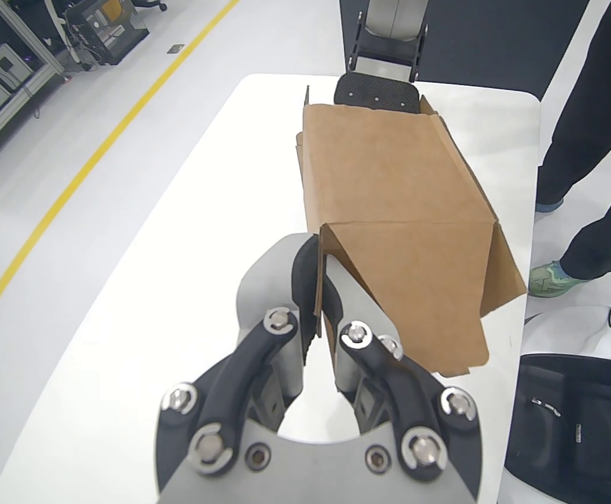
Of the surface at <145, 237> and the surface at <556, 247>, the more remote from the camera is the surface at <556, 247>.
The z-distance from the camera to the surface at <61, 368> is 16.4 in.
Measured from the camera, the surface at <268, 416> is 3.1 in away.
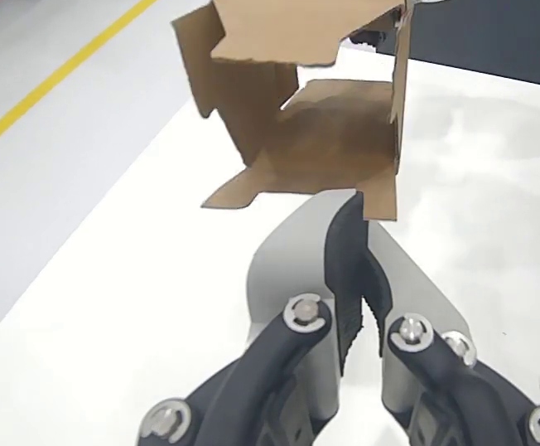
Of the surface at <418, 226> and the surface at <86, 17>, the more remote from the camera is the surface at <86, 17>.
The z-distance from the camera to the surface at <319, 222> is 4.1 in.
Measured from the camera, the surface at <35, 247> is 58.8 in away.
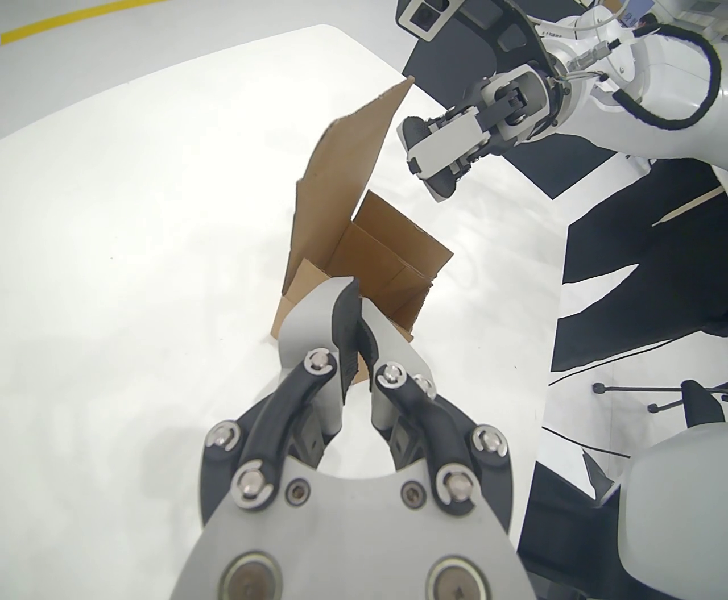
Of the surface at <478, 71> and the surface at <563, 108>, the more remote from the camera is the surface at <478, 71>.
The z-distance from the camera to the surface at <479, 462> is 2.7 in.
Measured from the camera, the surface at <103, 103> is 9.8 in away.
